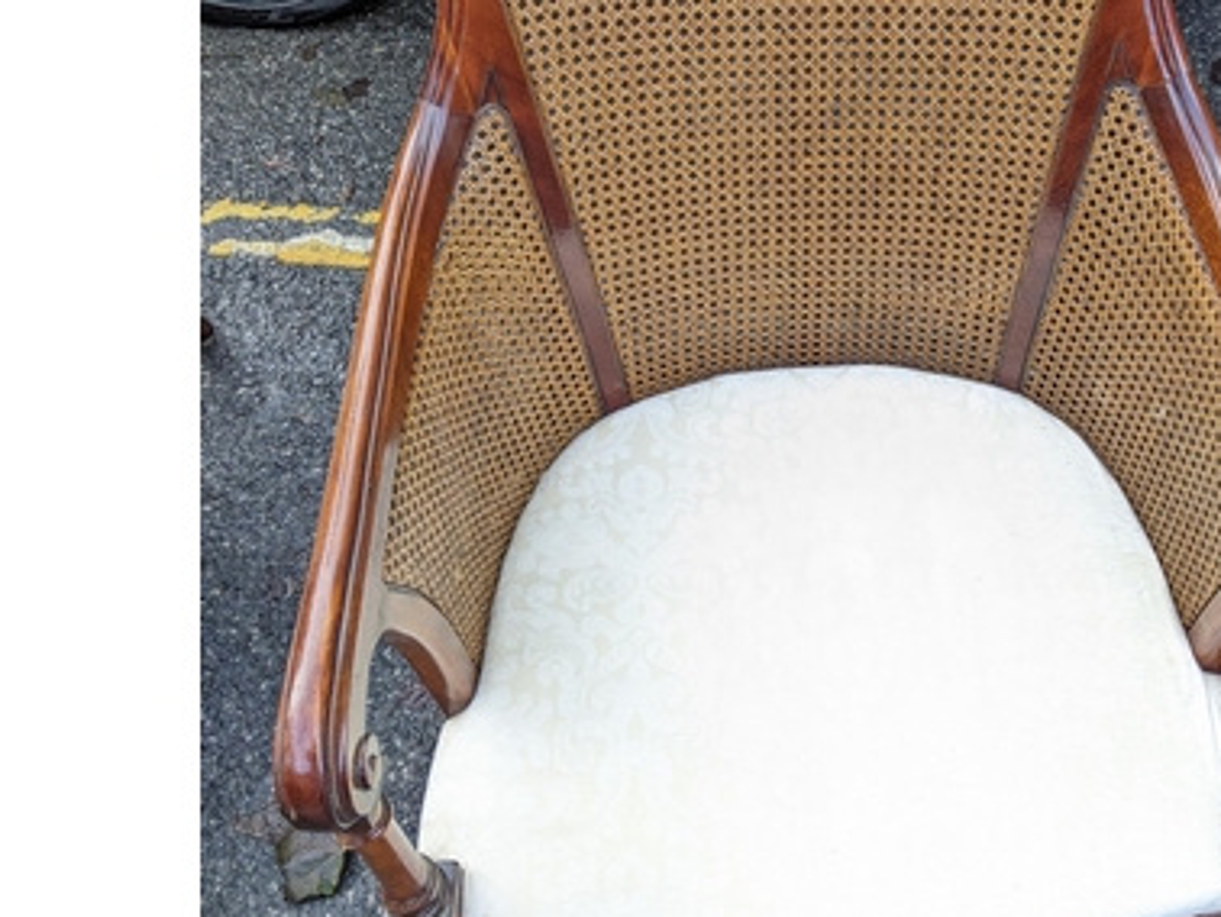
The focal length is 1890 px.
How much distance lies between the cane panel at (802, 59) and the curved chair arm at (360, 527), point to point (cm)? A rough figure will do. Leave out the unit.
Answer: 39
